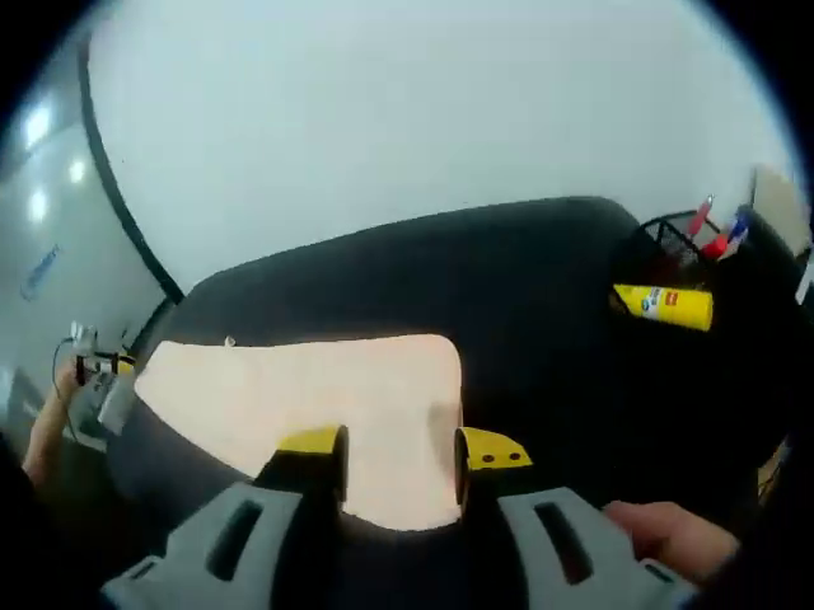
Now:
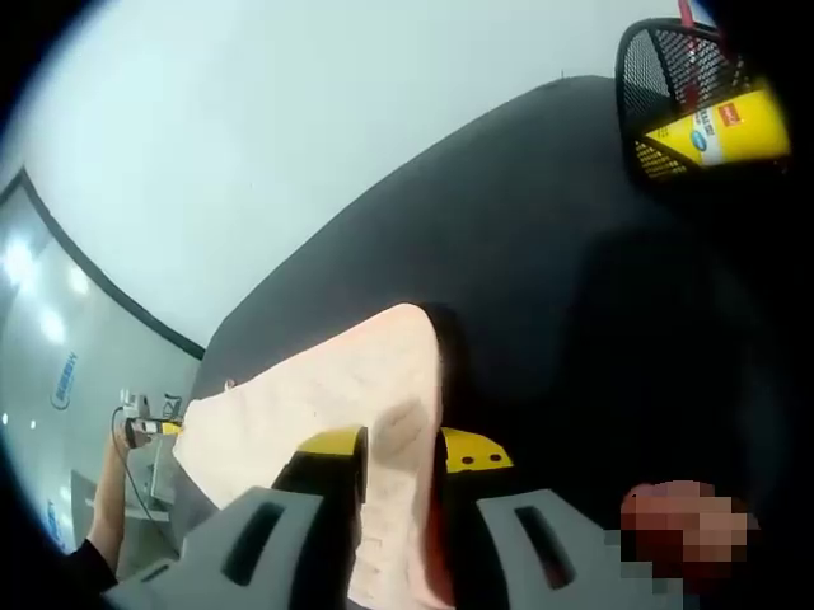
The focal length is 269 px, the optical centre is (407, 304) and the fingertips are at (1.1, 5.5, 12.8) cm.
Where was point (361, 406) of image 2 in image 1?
[418, 370]
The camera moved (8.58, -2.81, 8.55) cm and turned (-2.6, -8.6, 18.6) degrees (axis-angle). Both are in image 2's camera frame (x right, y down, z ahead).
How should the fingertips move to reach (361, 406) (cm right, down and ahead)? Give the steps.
Match in image 1: (418, 370)
Lens distortion: small
Corrected for the turn = (418, 370) rotated by (2.6, 8.6, -18.6) degrees = (477, 345)
Disparity in x = 477 - 361 = 116 px
Pixels from centre = 477 - 407 = 70 px
Depth = (focal length * move right - pixels from centre * move ahead) / disparity = (269 * 8.58 - 70 * 8.55) / 116 = (2308.02 - 598.5) / 116 = 1709.52 / 116 = 14.7 cm
Right of the camera ≈ -2.6 cm
Down from the camera ≈ 5.9 cm
From the fingertips = (right, down, depth) - fingertips = (-2.6, 5.9, 14.7) - (1.1, 5.5, 12.8) = (-3.7, 0.4, 1.9) cm
Between the fingers? no
